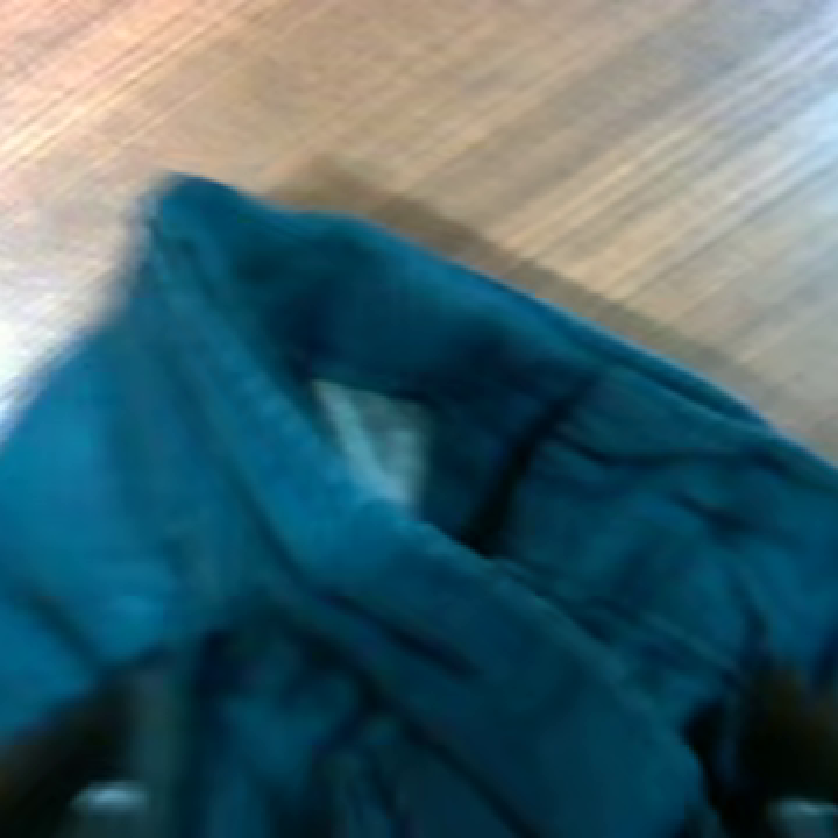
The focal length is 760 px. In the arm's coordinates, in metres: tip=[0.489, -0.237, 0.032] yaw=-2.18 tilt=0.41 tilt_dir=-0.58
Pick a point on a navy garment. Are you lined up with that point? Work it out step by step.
Navy garment: at (469, 643)
Spot straight below the gripper: (457, 620)
Error right in the picture ≈ 0.001 m
Error up in the picture ≈ -0.004 m
Picture right, in the arm's axes = (cos(yaw), sin(yaw)) = (cos(-2.18), sin(-2.18)) = (-0.572, -0.820)
Picture up, in the arm's axes = (-sin(yaw), cos(yaw)) = (0.820, -0.572)
Move = error right * picture right + error up * picture up = 0.001 * (-0.572, -0.820) + (-0.004) * (0.820, -0.572) = (-0.004, 0.001) m
New position = tip + move = (0.489, -0.237) + (-0.004, 0.001) = (0.485, -0.236) m
Length of the move = sqrt((-0.004)^2 + 0.001^2) = 0.004 m
Lined up (within 0.02 m)? 0.004 < 0.02, so yes
